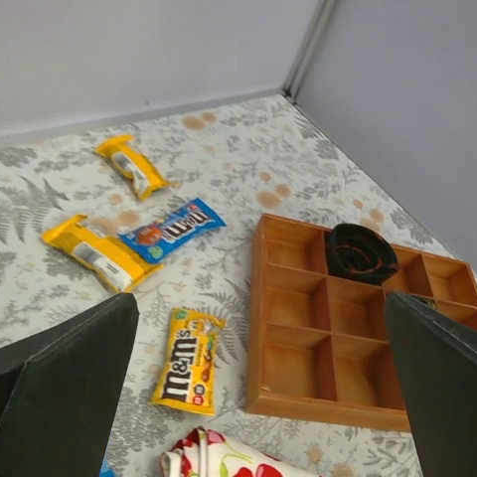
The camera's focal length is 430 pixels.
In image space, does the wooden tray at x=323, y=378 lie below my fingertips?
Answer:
yes
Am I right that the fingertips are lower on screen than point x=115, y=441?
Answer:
no
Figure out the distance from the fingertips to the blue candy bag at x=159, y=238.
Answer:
about 41.5 cm
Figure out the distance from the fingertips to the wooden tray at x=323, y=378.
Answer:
about 37.4 cm
